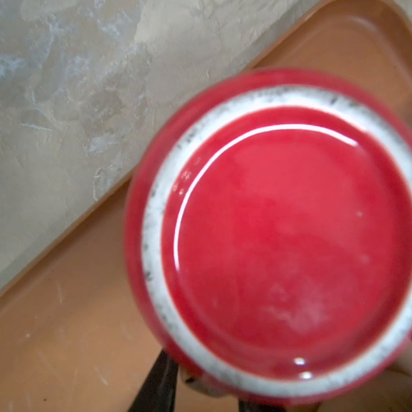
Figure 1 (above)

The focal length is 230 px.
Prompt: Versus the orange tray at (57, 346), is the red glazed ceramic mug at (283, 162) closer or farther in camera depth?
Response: closer

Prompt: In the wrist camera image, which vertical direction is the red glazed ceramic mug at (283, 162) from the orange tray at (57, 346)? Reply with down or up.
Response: up

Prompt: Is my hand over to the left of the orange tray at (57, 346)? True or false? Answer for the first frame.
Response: false

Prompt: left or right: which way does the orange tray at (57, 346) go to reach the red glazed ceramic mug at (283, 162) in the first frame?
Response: right

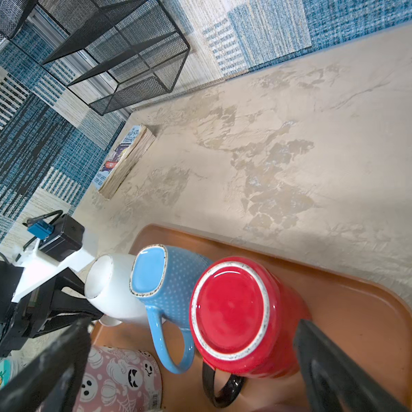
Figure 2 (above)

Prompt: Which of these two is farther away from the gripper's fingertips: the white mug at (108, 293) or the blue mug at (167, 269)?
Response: the white mug

